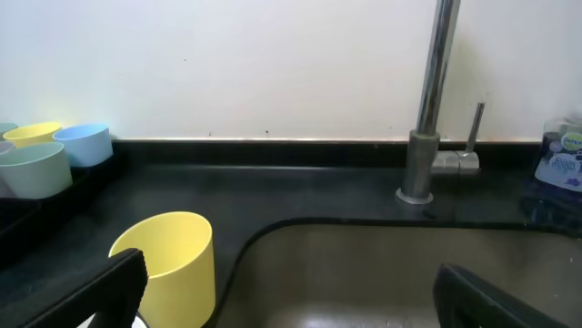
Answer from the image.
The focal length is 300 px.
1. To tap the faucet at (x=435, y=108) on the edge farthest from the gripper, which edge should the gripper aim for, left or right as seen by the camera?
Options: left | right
right
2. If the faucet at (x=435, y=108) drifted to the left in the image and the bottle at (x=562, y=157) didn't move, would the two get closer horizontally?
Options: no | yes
no
